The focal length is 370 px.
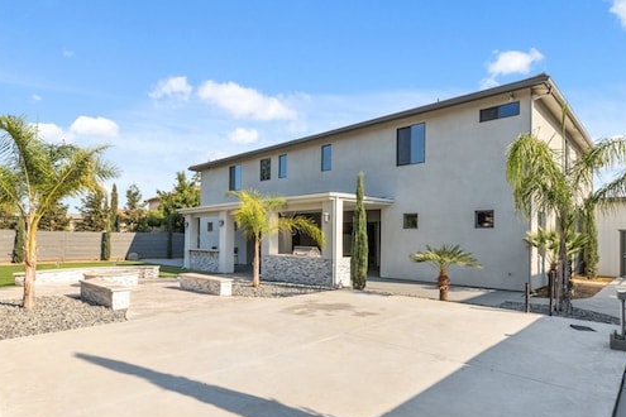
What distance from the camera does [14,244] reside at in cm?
2241

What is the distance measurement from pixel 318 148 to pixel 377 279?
741 centimetres

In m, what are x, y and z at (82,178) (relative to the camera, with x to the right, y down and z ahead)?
(-5.52, -0.70, 9.02)

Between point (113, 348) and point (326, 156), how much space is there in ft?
46.3

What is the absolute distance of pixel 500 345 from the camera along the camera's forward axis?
5752 millimetres

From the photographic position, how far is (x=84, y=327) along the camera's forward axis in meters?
7.00

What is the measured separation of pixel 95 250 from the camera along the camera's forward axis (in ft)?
82.5

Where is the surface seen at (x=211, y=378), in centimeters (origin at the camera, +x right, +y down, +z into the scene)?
(-121, 204, 436)

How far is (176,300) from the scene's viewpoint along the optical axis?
405 inches

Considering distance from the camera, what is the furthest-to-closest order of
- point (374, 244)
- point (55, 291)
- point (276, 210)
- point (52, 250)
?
1. point (52, 250)
2. point (374, 244)
3. point (276, 210)
4. point (55, 291)

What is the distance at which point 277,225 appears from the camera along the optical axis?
1388 centimetres

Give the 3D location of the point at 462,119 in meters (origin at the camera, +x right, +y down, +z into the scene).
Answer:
(5.50, -3.26, 13.71)

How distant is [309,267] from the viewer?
14.0 meters

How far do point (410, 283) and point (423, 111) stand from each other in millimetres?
6590

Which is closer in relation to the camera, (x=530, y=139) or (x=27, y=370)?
(x=27, y=370)

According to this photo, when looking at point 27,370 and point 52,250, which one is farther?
point 52,250

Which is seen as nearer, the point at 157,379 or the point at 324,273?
the point at 157,379

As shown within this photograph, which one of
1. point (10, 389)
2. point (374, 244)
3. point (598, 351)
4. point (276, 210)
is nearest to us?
point (10, 389)

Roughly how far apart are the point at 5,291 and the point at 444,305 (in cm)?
1313

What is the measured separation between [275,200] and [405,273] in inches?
241

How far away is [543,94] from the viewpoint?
12.0 m

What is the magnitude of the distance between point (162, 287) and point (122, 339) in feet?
23.8

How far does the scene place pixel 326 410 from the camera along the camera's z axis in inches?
137
